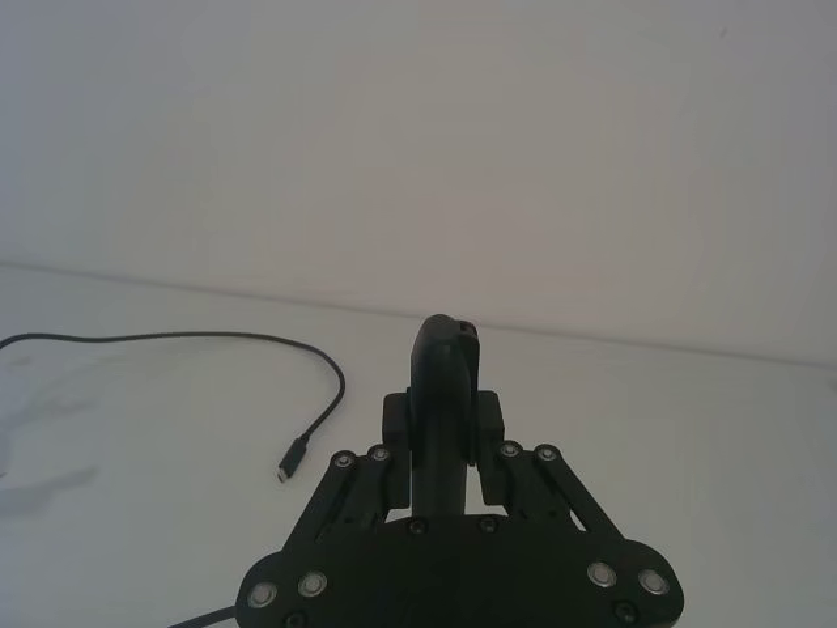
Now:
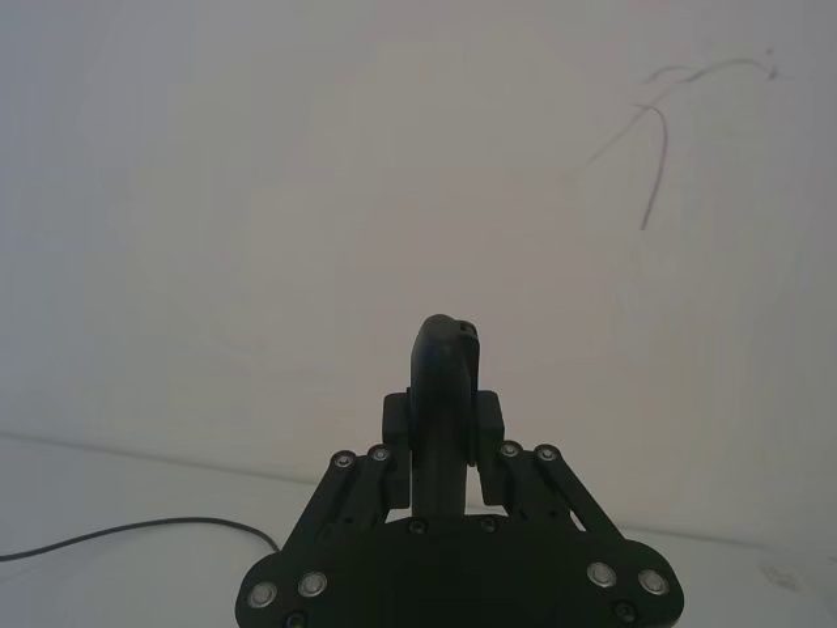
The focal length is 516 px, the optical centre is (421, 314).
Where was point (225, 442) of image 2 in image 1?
[274, 270]
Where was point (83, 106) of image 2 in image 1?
out of view
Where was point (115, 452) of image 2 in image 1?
[168, 282]
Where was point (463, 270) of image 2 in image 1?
[525, 58]
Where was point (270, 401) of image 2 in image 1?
[317, 223]
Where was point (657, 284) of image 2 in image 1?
[753, 65]
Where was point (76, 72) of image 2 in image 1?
out of view
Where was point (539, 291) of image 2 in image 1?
[612, 80]
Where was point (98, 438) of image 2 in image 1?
[150, 270]
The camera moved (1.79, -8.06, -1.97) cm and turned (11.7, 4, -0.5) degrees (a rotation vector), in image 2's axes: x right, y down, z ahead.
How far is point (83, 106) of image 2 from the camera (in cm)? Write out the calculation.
Match in image 1: out of view, so can't triangulate
Estimated depth ≈ 49.9 cm
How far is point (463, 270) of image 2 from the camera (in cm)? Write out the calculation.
Match in image 1: (525, 58)
Lens distortion: small
With the camera's turn undone = (525, 58) rotated by (-11.7, -4, 0.5) degrees = (483, 181)
Disparity in y = 181 - 270 = -89 px
Pixels from centre = 181 - 314 = -133 px
Depth = (focal length × move down - pixels from centre × move ahead) / disparity = (516 × (-8.06) - (-133) × (-1.97)) / (-89) = (-4158.96 - 262.01) / (-89) = -4420.97 / (-89) = 49.7 cm
